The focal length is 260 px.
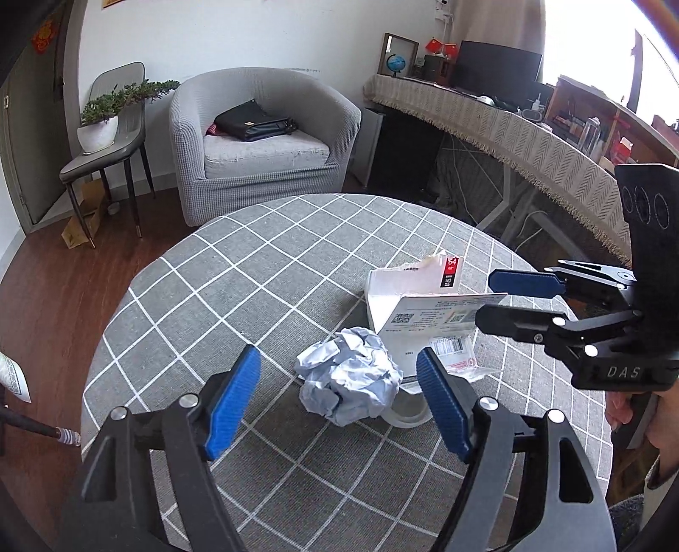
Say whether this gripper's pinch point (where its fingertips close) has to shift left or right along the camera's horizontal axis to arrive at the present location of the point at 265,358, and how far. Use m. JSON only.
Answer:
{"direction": "left", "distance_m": 0.044}

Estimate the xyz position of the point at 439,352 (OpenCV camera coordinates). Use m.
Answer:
(0.067, 0.046, 0.157)

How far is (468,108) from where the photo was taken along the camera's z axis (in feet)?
2.43

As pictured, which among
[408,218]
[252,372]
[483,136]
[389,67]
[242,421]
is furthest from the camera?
[389,67]

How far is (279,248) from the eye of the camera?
0.737 feet

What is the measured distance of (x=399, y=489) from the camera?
106 millimetres

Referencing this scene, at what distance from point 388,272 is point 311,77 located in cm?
125.3

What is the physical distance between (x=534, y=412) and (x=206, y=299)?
0.877 feet

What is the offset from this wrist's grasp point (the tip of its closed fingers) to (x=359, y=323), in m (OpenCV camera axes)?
(0.016, -0.005, 0.052)

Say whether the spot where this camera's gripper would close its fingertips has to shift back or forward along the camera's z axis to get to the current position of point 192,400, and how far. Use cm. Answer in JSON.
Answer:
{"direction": "back", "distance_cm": 6.2}

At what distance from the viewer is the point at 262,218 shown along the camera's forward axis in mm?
248

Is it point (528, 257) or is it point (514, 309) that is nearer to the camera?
point (514, 309)

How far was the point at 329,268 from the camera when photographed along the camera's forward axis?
8.52 inches

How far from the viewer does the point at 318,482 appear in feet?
0.35

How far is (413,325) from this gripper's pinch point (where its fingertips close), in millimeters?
47

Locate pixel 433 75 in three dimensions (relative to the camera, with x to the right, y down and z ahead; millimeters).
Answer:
(577, -1234, 1125)

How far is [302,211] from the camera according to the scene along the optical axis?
0.881 ft

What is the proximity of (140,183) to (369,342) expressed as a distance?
1.65 m

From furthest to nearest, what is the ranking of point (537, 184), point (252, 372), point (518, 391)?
1. point (537, 184)
2. point (518, 391)
3. point (252, 372)

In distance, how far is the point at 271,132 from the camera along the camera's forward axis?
919mm

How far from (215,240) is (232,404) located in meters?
0.17

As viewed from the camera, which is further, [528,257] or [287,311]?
[528,257]

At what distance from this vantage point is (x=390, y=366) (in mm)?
114

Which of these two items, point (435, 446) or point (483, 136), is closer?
point (435, 446)

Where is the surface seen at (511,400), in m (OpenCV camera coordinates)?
(0.130, 0.089, 0.149)

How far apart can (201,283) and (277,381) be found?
0.10m
